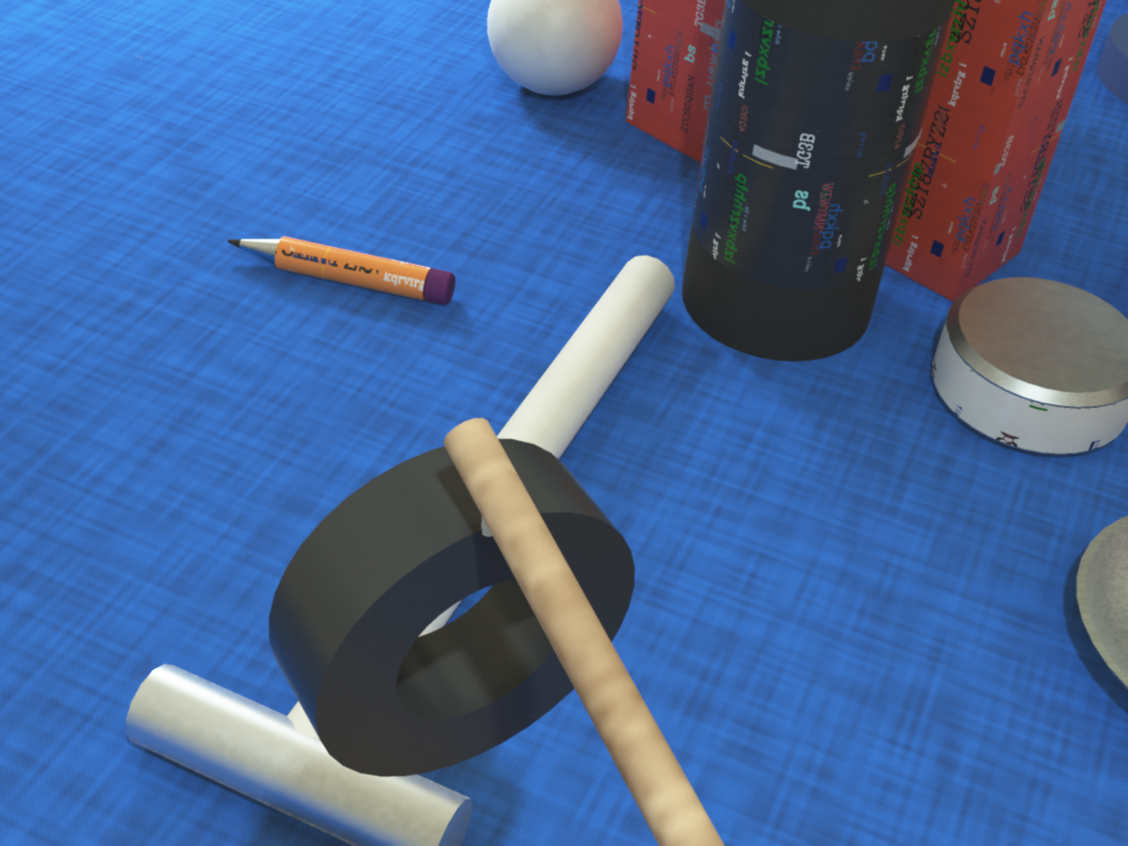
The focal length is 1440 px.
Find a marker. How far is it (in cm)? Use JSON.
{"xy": [353, 268], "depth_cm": 64.6}
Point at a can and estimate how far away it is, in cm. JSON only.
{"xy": [1035, 366], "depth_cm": 58.9}
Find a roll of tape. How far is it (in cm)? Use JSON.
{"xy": [403, 585], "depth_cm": 21.6}
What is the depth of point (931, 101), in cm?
63.3
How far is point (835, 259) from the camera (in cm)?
60.1
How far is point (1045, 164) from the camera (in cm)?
67.0
